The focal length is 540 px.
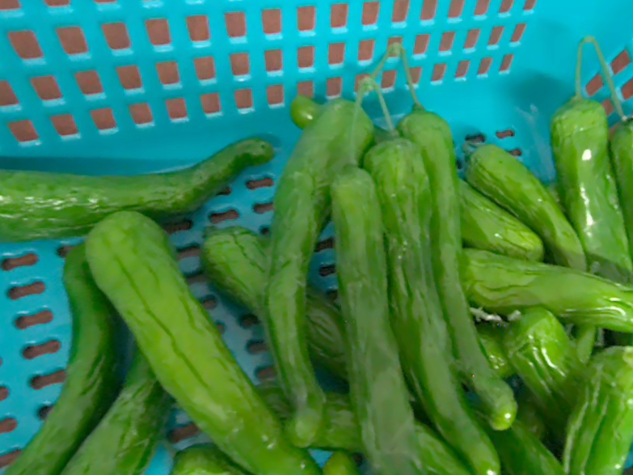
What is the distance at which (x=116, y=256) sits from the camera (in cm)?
17.2

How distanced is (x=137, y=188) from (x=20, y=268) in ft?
0.139

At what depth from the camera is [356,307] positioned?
0.511 ft

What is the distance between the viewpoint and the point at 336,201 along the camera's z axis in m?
0.163

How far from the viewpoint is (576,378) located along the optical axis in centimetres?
15.3

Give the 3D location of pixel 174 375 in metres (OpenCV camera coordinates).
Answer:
(-0.036, 0.036, 0.158)

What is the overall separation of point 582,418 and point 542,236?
0.218ft

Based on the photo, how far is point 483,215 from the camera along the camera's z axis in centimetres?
18.8

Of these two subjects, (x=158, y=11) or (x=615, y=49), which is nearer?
(x=158, y=11)

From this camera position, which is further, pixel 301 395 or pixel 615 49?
pixel 615 49

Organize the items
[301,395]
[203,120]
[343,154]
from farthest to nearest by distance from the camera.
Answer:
[203,120] → [343,154] → [301,395]

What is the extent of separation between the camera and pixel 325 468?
0.524 ft

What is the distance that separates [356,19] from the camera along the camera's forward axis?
0.594 feet

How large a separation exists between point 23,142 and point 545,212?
165mm

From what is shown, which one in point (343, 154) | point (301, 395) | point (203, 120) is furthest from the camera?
point (203, 120)

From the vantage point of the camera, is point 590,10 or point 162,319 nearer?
point 162,319

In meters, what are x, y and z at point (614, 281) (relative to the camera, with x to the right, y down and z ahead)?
(0.098, 0.013, 0.163)

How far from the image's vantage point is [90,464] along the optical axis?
0.518 feet

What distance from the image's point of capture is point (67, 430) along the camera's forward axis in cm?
16.3

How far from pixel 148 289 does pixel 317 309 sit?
46 millimetres

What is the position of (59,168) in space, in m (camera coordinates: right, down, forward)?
(-0.076, -0.018, 0.200)

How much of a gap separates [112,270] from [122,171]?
4.6 centimetres

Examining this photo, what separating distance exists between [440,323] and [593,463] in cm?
6.1
